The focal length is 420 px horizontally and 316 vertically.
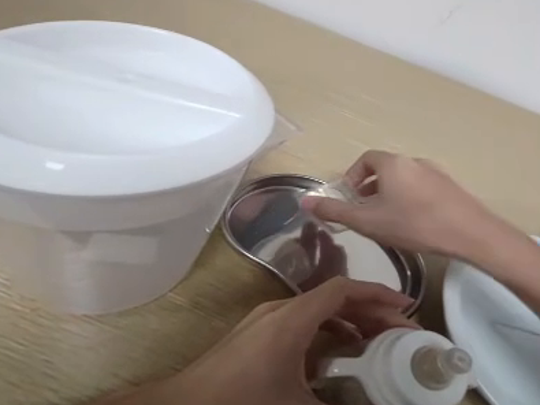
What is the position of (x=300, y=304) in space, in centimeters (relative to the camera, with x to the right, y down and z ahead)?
(1.8, 6.7, 24.4)

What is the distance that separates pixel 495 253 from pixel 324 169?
0.800 ft

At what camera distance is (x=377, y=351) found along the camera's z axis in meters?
0.25

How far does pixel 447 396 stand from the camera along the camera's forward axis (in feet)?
0.76

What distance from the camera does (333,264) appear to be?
496 millimetres

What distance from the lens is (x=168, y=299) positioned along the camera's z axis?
0.34 metres

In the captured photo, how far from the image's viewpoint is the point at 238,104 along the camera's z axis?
0.18m

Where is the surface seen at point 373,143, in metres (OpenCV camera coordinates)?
(0.122, -0.091, 0.487)

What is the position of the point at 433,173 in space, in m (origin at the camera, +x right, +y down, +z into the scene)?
(0.110, -0.024, 0.274)

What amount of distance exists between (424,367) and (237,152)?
168mm

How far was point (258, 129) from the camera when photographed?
7.19 inches

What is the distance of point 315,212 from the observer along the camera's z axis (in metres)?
0.31

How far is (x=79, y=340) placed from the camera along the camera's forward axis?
12.69 inches

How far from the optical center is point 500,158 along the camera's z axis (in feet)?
1.73
